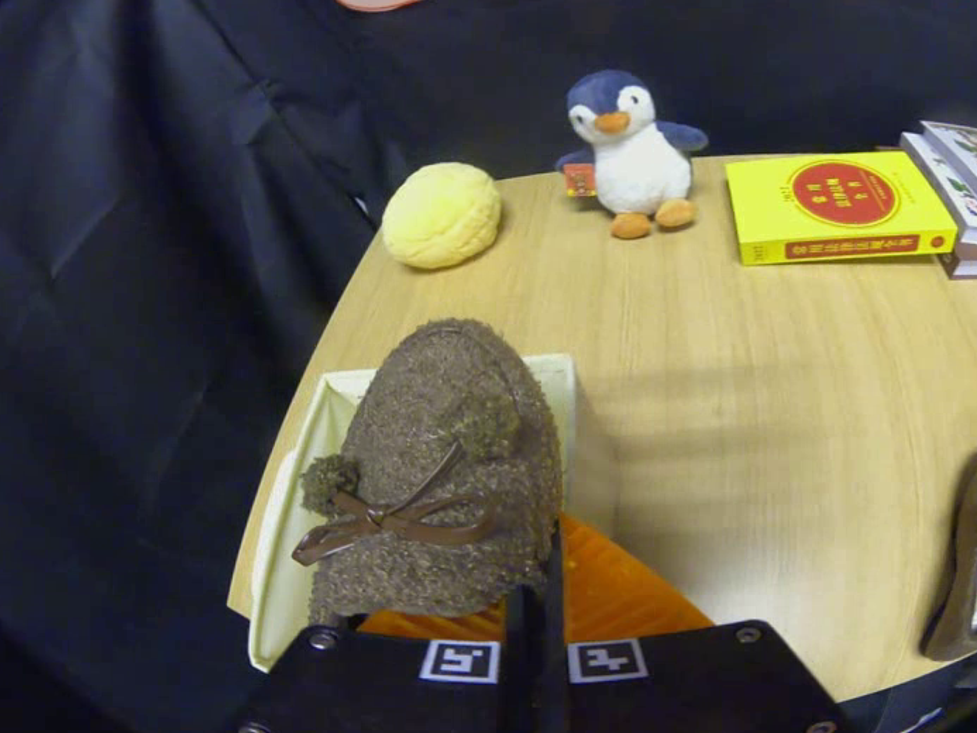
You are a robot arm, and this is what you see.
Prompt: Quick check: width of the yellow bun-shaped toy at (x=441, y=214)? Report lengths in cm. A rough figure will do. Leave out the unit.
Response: 15

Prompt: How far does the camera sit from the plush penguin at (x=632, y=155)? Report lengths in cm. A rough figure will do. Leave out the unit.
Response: 50

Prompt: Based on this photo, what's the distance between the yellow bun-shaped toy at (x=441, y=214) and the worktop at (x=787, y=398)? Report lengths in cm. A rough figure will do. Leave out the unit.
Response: 45

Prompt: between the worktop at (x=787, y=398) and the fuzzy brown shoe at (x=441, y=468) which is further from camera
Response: worktop

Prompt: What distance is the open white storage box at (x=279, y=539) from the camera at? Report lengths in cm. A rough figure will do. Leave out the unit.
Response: 24

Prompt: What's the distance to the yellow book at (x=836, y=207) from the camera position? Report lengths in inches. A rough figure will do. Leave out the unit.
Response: 17

